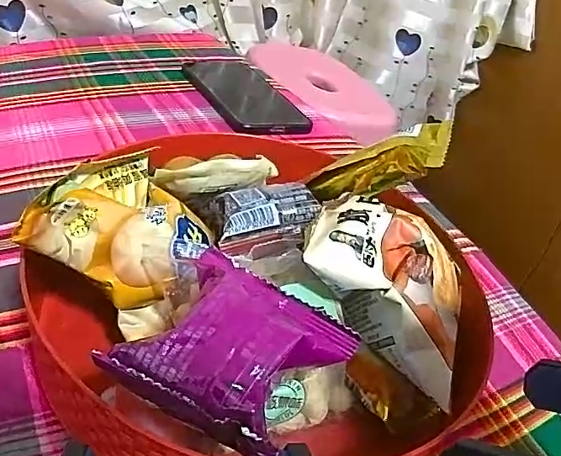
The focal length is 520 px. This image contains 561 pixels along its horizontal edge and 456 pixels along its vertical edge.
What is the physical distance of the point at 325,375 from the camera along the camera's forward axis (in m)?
0.201

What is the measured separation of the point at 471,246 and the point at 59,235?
0.303 meters

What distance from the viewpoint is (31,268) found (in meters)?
0.191

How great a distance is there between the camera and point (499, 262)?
3.449 ft

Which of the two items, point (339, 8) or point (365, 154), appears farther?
point (339, 8)

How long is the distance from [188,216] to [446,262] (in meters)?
0.116

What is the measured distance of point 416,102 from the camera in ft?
3.222

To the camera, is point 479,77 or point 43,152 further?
point 479,77

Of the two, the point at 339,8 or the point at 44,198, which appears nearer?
the point at 44,198

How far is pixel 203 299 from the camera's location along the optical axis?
158mm

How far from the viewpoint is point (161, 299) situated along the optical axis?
209 millimetres

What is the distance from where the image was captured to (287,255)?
0.218 meters

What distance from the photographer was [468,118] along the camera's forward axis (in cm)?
104.9

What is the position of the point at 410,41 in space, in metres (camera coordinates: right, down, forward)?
(0.244, -0.342, 0.881)

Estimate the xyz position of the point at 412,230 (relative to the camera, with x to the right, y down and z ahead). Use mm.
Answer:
(55, 0, 213)

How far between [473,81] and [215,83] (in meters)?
0.687

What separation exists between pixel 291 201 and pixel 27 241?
5.09 inches
